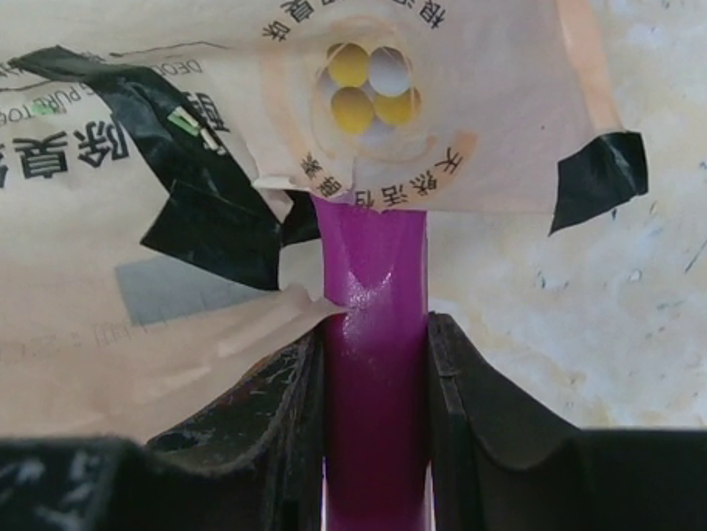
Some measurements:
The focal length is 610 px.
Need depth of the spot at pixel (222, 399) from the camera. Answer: Around 9.6 centimetres.
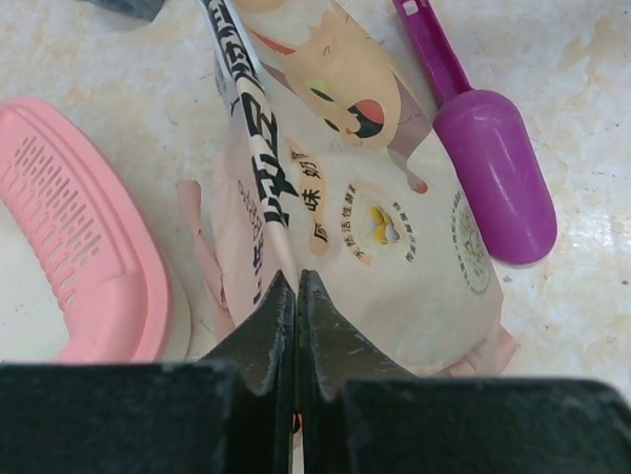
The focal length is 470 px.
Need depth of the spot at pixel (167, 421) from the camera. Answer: Around 3.2 centimetres.
